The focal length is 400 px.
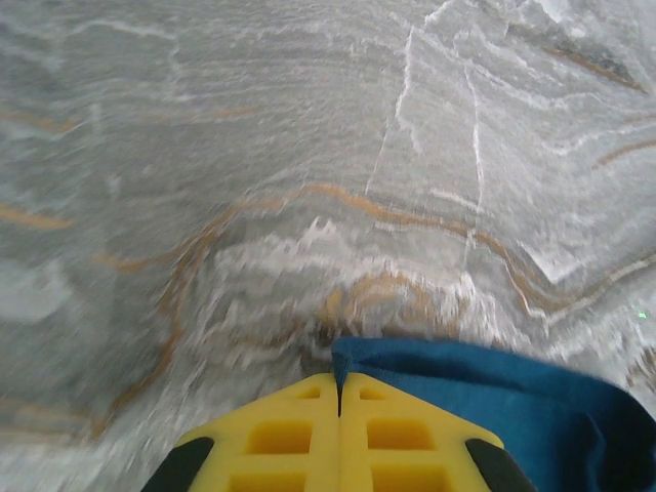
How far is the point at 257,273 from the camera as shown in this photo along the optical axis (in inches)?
4.17

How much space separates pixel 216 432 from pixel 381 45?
0.109m

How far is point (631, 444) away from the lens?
0.144 meters

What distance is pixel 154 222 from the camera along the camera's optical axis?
9.7cm

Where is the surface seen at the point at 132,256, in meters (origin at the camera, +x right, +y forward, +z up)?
(-0.048, 0.096, -0.002)

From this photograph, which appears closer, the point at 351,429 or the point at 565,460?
the point at 351,429

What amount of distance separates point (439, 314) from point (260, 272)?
57mm

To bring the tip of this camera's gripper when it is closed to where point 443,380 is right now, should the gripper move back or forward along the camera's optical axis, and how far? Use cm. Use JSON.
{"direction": "forward", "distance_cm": 3.0}

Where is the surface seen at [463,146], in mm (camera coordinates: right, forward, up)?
(42, 128, 32)

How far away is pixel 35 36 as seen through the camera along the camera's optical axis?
0.293ft

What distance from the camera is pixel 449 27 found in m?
0.126

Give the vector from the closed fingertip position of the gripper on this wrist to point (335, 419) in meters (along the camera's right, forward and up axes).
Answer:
(-0.001, -0.024, 0.005)

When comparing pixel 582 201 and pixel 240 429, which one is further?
pixel 582 201

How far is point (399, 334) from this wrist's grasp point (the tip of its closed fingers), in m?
0.034

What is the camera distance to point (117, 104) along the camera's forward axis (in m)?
0.095

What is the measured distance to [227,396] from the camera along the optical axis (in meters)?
0.103

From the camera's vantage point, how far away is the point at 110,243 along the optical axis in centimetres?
9.4

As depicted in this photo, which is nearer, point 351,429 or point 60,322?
point 351,429

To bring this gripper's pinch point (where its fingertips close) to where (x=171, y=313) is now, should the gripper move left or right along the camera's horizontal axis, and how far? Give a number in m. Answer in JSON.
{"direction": "left", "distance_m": 0.041}

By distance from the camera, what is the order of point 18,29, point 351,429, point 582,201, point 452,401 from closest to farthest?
1. point 351,429
2. point 18,29
3. point 452,401
4. point 582,201

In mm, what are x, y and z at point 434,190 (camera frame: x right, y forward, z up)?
(31, 124, 17)

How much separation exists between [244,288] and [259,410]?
3.8 centimetres

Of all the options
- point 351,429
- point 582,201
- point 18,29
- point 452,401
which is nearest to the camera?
point 351,429

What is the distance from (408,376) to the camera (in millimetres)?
119

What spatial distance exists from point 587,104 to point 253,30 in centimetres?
12.1

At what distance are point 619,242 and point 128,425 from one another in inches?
6.84

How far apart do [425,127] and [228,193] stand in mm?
63
